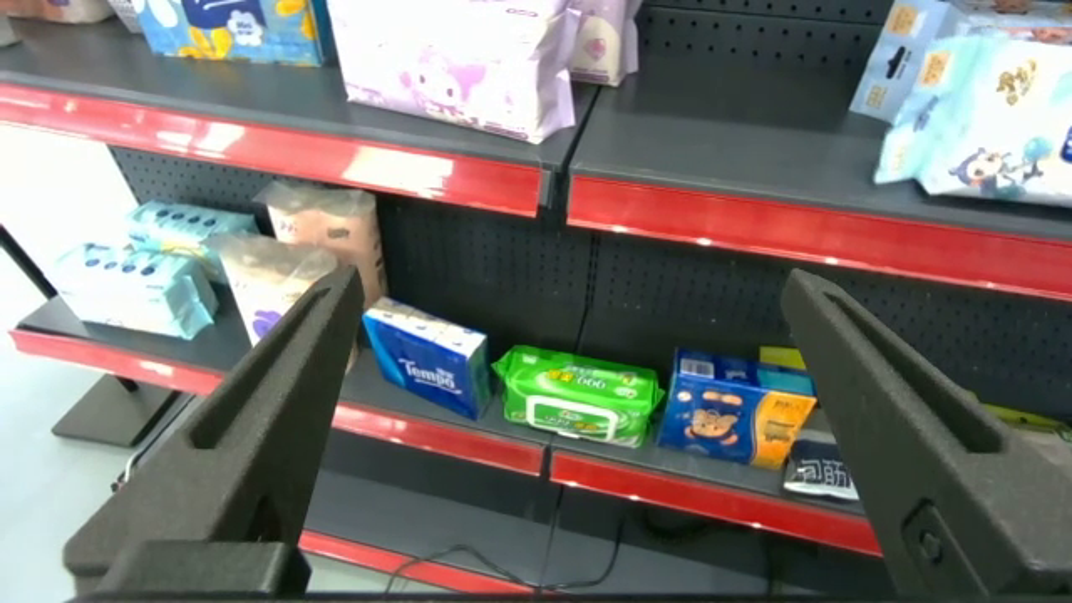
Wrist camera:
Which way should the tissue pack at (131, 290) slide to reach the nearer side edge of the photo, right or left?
left
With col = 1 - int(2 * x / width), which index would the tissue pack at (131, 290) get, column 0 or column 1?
column 1
